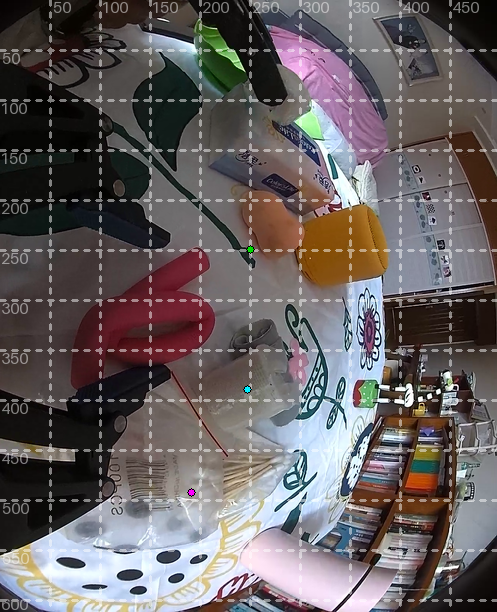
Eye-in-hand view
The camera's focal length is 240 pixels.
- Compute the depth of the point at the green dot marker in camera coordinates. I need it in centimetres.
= 18.1
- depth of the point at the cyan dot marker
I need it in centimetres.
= 11.2
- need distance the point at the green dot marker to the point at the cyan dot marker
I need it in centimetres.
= 11.1
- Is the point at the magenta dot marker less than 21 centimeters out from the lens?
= Yep
